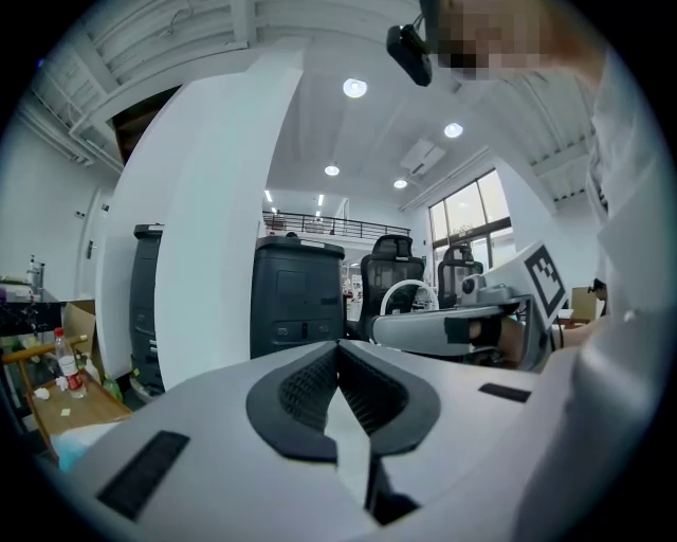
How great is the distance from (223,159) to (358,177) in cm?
639.1

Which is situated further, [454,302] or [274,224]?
[274,224]

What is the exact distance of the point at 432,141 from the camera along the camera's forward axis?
12.097ft

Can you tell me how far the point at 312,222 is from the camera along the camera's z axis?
628.1cm

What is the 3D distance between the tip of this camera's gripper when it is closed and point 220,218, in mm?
408

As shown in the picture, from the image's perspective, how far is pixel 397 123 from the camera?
345.7 cm

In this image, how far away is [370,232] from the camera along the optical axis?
261.71 inches

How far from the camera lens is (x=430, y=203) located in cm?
611.1

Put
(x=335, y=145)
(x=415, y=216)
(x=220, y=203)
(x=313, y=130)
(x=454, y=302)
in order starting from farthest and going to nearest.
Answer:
(x=415, y=216) > (x=335, y=145) > (x=313, y=130) > (x=454, y=302) > (x=220, y=203)

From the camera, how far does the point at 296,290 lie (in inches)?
31.15

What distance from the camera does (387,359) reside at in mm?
75

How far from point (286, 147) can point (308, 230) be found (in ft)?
10.270

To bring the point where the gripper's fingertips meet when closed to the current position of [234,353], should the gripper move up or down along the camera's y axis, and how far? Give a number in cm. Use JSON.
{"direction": "down", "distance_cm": 20.3}

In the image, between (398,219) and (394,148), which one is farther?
(398,219)

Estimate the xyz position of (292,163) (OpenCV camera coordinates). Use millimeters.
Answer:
(-1627, -3702, 5085)

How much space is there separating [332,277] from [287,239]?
333 mm

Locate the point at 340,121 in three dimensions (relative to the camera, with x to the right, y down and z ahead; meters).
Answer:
(0.076, -4.137, 3.630)

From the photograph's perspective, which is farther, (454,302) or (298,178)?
(298,178)

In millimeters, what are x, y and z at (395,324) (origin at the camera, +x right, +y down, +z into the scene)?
(43, 44, 111)

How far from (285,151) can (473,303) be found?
6.250 m

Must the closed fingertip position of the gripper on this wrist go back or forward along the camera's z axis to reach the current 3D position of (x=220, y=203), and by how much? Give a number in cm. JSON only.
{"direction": "forward", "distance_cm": 22.7}

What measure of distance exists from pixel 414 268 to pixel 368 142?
16.623 ft

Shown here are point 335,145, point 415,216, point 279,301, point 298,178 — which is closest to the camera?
point 279,301

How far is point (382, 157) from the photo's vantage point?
4741mm

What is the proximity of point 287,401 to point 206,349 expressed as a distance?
39.5 cm

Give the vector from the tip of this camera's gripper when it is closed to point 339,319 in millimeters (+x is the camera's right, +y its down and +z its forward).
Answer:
(1, 260, 793)

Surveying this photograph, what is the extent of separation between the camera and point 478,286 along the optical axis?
12.7 centimetres
